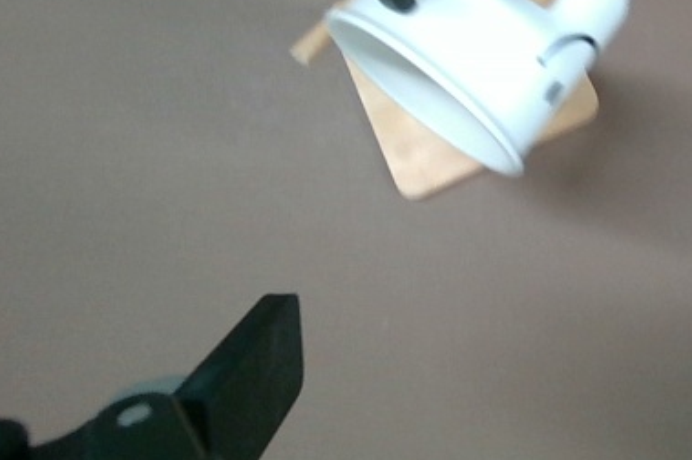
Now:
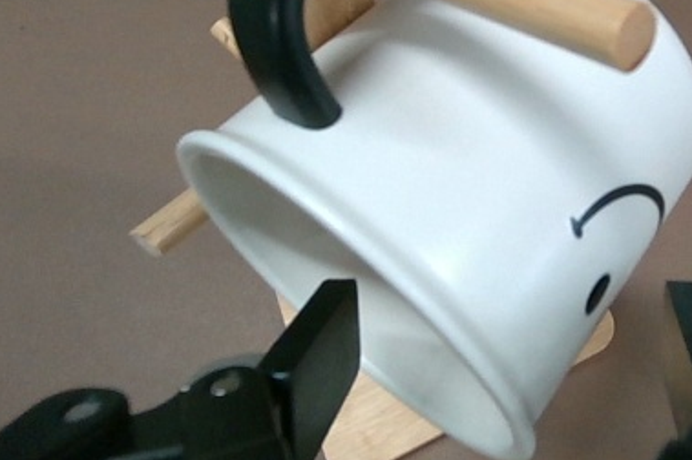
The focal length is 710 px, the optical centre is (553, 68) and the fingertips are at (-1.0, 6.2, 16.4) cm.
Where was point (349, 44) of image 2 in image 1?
out of view
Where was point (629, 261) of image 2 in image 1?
[574, 74]
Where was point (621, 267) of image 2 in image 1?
[569, 78]
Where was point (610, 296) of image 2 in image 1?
[566, 93]
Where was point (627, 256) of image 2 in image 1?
[572, 72]
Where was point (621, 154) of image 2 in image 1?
[567, 20]
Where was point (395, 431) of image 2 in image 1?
[442, 166]
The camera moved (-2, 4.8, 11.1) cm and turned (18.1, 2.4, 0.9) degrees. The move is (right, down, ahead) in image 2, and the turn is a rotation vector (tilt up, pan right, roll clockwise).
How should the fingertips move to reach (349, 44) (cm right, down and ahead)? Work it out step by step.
Match in image 1: out of view, so can't triangulate
Estimated depth: about 14.5 cm
Right of the camera = (x - centre x) * depth / focal length = (349 - 553) * 14.5 / 710 = -4.2 cm
Down from the camera = (y - centre y) * depth / focal length = (44 - 68) * 14.5 / 710 = -0.5 cm
Offset = (right, down, depth) - fingertips = (-4.2, -0.5, 14.5) - (-1.0, 6.2, 16.4) = (-3.2, -6.7, -1.9) cm
Between the fingers? no
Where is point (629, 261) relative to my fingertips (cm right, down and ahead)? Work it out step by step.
Match in image 1: (574, 74)
Lens distortion: small
Corrected for the turn = (574, 74) rotated by (-18.1, -2.4, -0.9) degrees = (546, 307)
Parallax in x = 546 - 629 = -83 px
Pixels from centre = 546 - 553 = -7 px
Depth = (focal length * move right - pixels from centre * move ahead) / parallax = (710 * (-2) - (-7) * 11.1) / (-83) = (-1420 - (-77.7)) / (-83) = -1342.3 / (-83) = 16.2 cm
Right of the camera = (x - centre x) * depth / focal length = (629 - 553) * 16.2 / 710 = 1.7 cm
Down from the camera = (y - centre y) * depth / focal length = (261 - 68) * 16.2 / 710 = 4.4 cm
Offset = (right, down, depth) - fingertips = (1.7, 4.4, 16.2) - (-1.0, 6.2, 16.4) = (2.7, -1.8, -0.2) cm
Between the fingers? maybe
